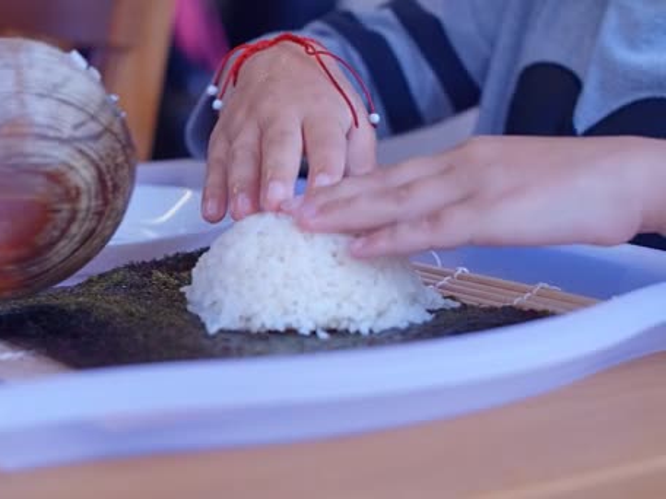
Depth to the mound of white rice at pixel (303, 283), please. [centimetres] Round it.

Roughly 68cm from the viewpoint.

What does the mound of white rice at pixel (303, 283) measure lengthwise? [centimetres] Round it.

Looks like 10cm.

Report the depth value at the sheet of nori at pixel (167, 321). [centimetres] Round it.

Around 68cm.

Camera-to-bamboo sushi rolling mat at pixel (35, 364) range? [centimetres] Round it.

I'd say 64cm.

